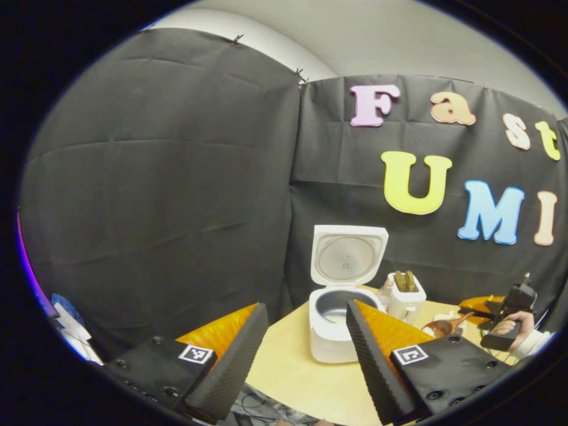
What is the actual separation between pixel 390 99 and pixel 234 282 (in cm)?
141.9

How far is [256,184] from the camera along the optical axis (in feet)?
3.244

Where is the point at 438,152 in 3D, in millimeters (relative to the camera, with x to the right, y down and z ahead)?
(737, -351, 683)

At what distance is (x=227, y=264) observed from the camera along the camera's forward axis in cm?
88.5

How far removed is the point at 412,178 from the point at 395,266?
21.35 inches

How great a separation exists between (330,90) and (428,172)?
0.872 metres

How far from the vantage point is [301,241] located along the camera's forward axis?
1.197 meters

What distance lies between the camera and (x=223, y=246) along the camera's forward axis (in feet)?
2.858

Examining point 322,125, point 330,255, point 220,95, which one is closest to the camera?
point 330,255

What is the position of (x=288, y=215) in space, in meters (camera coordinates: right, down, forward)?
(0.028, 0.017, 1.204)

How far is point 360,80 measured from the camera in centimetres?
89.3

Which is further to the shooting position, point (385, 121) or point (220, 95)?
point (385, 121)

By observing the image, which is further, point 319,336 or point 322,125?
point 322,125

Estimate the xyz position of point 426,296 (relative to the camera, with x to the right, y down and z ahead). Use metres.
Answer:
(0.778, 0.532, 0.771)

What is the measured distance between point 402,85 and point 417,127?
0.347 metres

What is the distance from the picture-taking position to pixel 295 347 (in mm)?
523

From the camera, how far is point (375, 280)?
0.962m

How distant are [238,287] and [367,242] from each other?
705mm

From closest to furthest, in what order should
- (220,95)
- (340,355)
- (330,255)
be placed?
(340,355)
(330,255)
(220,95)

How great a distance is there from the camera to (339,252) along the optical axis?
2.113 feet

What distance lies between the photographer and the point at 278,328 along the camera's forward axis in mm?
634

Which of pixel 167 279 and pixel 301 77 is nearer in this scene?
pixel 167 279

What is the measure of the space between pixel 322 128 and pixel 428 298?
1314 mm
